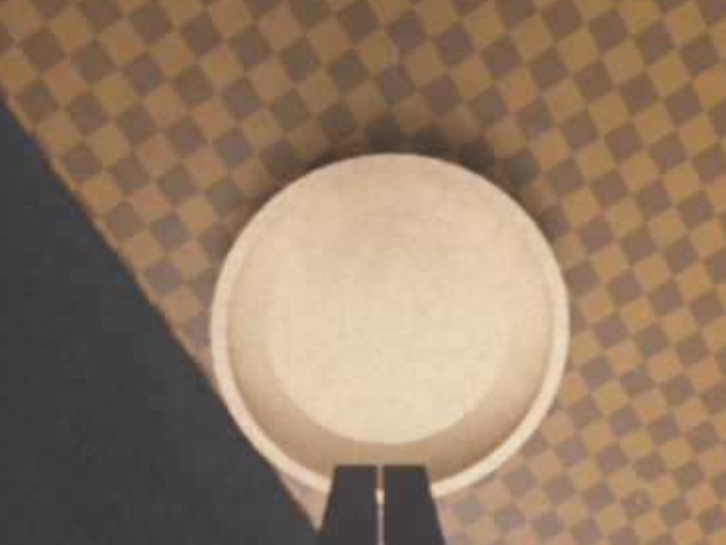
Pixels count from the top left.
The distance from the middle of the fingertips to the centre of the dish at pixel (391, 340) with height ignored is 18 mm.
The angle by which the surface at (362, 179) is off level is 57 deg.
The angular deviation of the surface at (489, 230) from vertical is 41 deg.
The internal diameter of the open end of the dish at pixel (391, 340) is 95 mm.
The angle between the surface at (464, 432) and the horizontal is 45 deg.
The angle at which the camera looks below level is 83 deg.
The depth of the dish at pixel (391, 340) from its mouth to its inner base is 13 mm.
